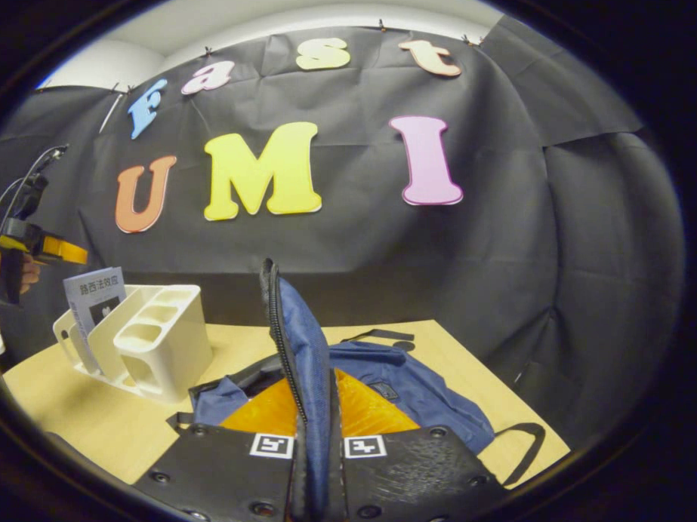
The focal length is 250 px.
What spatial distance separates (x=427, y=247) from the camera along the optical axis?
1.996ft

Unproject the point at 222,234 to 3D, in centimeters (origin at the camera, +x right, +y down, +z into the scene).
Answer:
(-34.9, -9.1, 63.0)

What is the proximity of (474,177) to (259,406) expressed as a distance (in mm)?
695

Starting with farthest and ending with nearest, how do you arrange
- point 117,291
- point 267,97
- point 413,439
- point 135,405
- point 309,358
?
point 267,97, point 117,291, point 135,405, point 309,358, point 413,439

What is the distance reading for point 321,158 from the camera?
0.604 metres

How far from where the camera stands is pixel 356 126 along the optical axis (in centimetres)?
59.4

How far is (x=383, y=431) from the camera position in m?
0.072

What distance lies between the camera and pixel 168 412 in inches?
9.42

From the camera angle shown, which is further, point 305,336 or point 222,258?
point 222,258

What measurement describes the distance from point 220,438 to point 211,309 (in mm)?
695

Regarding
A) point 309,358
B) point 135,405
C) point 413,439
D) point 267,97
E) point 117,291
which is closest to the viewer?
point 413,439

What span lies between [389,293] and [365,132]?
0.495m

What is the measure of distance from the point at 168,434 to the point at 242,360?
259 mm

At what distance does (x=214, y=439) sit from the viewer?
0.051m

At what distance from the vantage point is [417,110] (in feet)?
1.871

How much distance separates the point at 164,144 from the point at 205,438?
99.9 cm

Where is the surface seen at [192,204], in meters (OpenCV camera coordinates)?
(-0.459, -0.210, 0.626)

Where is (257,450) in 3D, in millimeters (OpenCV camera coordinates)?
(-26, 67, 51)

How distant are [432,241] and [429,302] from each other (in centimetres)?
18.9

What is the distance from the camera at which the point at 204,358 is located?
386 millimetres

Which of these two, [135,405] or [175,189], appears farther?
[175,189]

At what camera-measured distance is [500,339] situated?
2.028ft

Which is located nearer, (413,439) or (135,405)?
(413,439)
